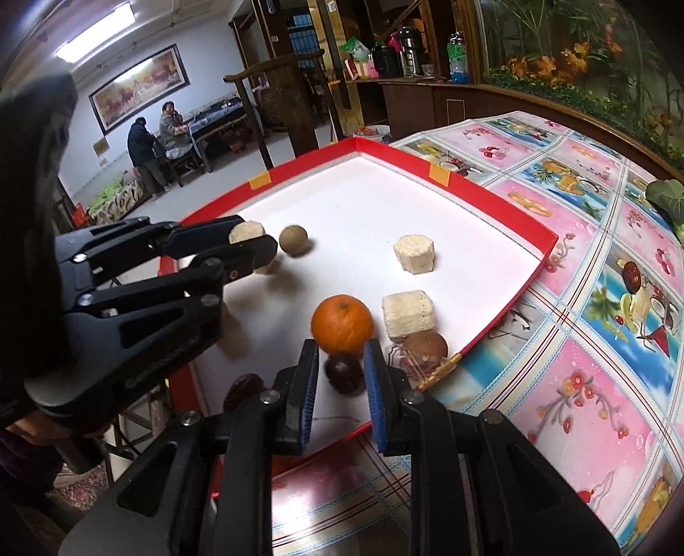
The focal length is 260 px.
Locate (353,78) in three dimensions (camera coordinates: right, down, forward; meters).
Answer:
(0.102, -1.486, 1.500)

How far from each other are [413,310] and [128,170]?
15.087 ft

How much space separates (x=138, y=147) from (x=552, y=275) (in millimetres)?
3813

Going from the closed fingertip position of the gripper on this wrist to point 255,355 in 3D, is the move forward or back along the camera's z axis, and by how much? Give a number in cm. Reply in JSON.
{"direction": "forward", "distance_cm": 2.5}

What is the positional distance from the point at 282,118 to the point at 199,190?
6.788 feet

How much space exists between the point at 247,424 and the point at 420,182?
24.9cm

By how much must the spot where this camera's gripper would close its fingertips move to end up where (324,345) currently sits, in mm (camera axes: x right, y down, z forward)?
(-9, -4, 4)

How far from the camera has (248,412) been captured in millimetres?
67

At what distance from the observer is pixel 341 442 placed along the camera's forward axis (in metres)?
0.10

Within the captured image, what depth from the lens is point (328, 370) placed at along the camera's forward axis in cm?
12.4

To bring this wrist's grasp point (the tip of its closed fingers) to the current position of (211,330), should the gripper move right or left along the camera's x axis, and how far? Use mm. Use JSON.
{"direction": "left", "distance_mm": 47}

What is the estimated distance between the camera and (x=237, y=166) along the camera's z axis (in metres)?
2.76

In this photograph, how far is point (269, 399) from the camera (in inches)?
2.96

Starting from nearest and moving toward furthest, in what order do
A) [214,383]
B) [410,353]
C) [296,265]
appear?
[410,353] < [214,383] < [296,265]

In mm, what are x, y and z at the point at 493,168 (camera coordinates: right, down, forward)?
(188, -139, 258)

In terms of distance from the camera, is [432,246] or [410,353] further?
[432,246]

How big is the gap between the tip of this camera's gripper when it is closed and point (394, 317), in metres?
0.03

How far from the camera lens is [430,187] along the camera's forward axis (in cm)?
23.0

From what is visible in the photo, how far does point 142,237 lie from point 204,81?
16.443 ft

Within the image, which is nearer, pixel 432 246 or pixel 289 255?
pixel 432 246

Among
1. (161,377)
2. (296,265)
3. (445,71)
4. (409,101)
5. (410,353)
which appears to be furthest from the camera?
(409,101)

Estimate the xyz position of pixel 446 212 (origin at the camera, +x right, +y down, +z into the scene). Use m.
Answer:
(0.093, -0.060, 0.208)

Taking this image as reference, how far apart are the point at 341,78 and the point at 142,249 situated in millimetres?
2123

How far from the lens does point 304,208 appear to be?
0.809ft

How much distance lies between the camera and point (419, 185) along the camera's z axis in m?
0.24

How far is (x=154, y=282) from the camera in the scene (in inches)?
3.17

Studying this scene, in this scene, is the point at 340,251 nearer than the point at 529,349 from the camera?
No
